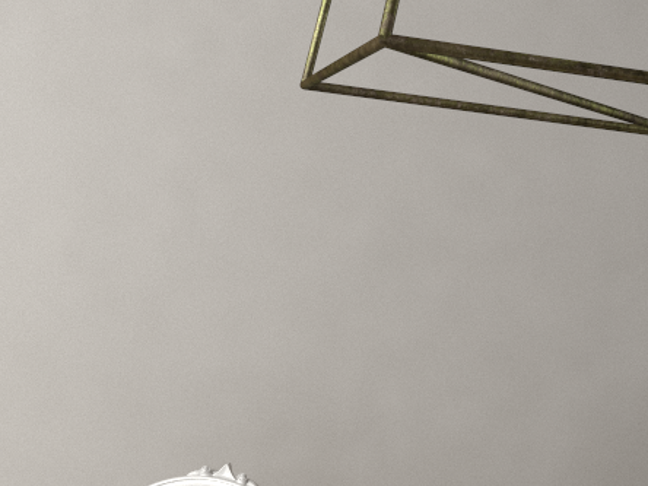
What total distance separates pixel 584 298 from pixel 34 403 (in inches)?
60.7

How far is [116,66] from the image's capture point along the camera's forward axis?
11.3ft

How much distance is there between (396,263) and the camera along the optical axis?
3.56 m

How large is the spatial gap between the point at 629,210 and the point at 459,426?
2.56 ft

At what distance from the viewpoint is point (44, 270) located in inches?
135

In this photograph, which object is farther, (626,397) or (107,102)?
(626,397)

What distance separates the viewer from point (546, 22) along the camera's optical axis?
11.8 feet

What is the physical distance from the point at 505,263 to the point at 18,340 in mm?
1335

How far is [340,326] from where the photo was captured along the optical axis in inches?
140

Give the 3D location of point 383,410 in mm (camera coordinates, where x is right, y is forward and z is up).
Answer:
(164, 3577, -467)

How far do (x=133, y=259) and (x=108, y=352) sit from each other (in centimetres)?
26

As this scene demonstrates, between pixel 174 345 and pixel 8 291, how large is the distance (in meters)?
0.45

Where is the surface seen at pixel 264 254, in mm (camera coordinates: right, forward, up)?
(-158, 3510, -33)

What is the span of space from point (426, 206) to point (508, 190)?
0.24m

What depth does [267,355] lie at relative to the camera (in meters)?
3.52

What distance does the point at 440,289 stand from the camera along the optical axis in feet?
11.8

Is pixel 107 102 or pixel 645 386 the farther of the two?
pixel 645 386

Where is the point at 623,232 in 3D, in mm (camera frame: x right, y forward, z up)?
(852, 3656, 30)

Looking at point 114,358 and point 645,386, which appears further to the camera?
point 645,386

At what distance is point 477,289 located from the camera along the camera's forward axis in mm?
3601

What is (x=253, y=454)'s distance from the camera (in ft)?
11.6
